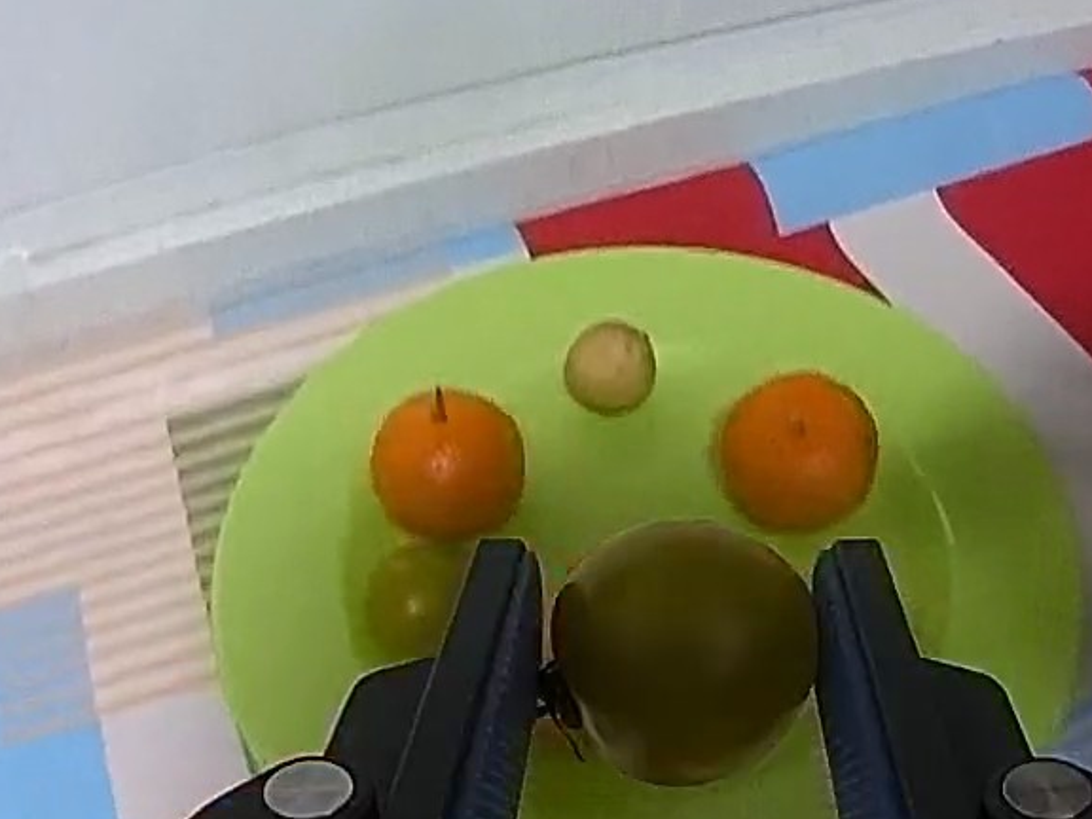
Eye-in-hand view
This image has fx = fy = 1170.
> If a text caption were centered exactly between the large green fruit @ (685, 679) and the small green fruit @ (410, 594), on which side of the caption would the small green fruit @ (410, 594) be: left or right?
left
> To move the lime green plate @ (992, 509) farther from the middle of the picture, which way would it have to go, left or right?
right
> Turning the image 90 degrees counterclockwise, in which half would the lime green plate @ (992, 509) land, top or bottom?
top
> To set a block down between the small green fruit @ (410, 594) and the small pale fruit @ (605, 364) in the image, which side of the small green fruit @ (410, 594) should it go on, right or left?
right
> When handing tools across in bottom-to-top image order, which of the small pale fruit @ (605, 364) or the large green fruit @ (685, 679) passes over last?
the small pale fruit
